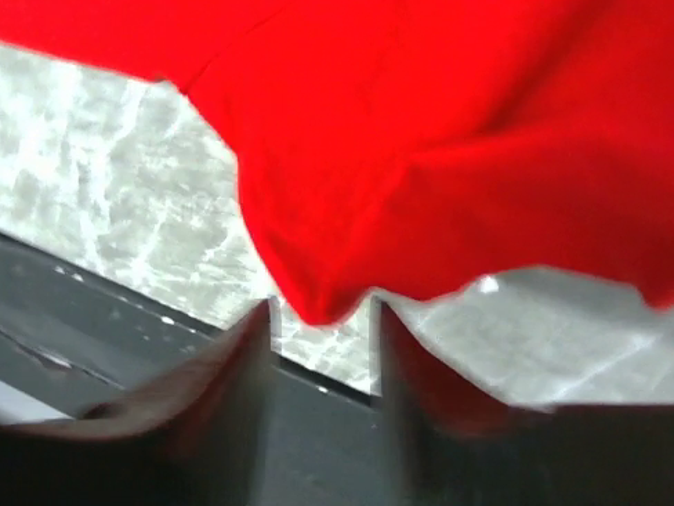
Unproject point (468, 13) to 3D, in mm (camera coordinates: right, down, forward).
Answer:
(32, -59, 131)

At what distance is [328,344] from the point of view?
219 mm

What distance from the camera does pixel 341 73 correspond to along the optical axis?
0.502 feet

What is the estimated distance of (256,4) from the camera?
0.155 meters

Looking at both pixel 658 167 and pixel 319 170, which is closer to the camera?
pixel 658 167

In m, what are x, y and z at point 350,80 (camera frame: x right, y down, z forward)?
(0.004, -0.049, 0.153)

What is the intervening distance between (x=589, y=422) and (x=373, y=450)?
217mm

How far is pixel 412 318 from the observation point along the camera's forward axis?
19.4 centimetres

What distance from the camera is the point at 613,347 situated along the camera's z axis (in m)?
0.169

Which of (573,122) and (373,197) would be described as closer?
(573,122)

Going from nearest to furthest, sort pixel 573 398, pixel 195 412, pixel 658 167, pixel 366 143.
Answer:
pixel 195 412 < pixel 658 167 < pixel 366 143 < pixel 573 398

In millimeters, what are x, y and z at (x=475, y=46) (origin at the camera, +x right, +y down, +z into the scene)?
(35, -51, 134)

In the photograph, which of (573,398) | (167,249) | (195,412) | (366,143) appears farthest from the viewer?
(167,249)

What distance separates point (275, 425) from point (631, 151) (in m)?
0.191

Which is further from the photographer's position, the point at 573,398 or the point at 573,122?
the point at 573,398

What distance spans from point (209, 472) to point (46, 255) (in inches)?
9.10

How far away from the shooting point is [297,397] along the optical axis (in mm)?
240

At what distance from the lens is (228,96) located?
0.172 meters

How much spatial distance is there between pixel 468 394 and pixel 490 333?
0.106 meters

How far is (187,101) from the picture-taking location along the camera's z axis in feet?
0.608

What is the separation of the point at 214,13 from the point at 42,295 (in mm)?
190

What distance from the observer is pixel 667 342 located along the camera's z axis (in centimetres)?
16.1

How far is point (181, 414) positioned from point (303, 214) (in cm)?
11.0
